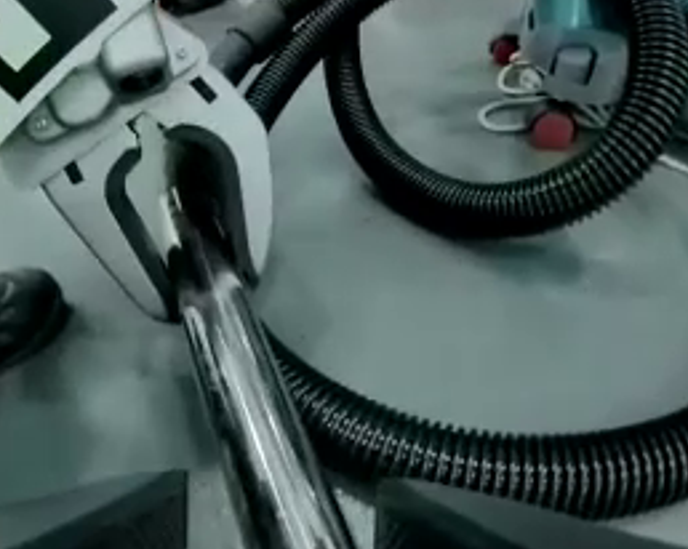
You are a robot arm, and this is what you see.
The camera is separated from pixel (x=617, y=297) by 25.4 cm.
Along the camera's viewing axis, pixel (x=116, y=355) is 24.9 cm out.
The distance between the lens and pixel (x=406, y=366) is 23.1 cm.
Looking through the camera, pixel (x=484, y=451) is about 16.9 cm away.
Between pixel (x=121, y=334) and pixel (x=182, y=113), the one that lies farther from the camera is pixel (x=121, y=334).
